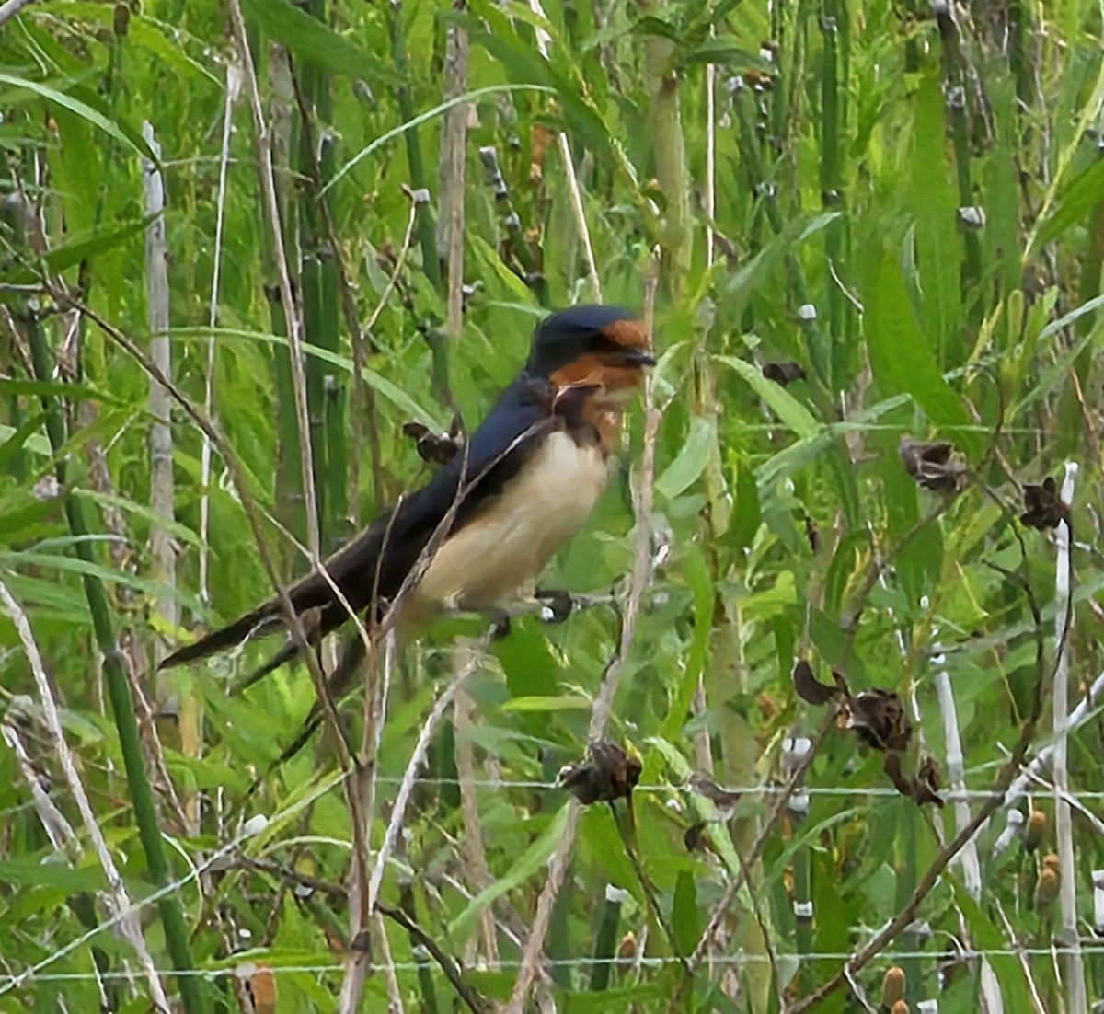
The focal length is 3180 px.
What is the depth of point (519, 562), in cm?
77.5
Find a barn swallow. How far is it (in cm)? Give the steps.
Position in the image: (481, 497)
Edges: (243, 683), (647, 351)
Apparent size = √((647 - 243)² + (683 - 351)²) = 523 px
True size ≈ 12.7 cm
Distance from the camera = focal length × true size / apparent size = 3180 × 12.7 / 523 = 77.2 cm
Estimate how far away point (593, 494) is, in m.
0.750
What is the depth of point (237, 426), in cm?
76.8
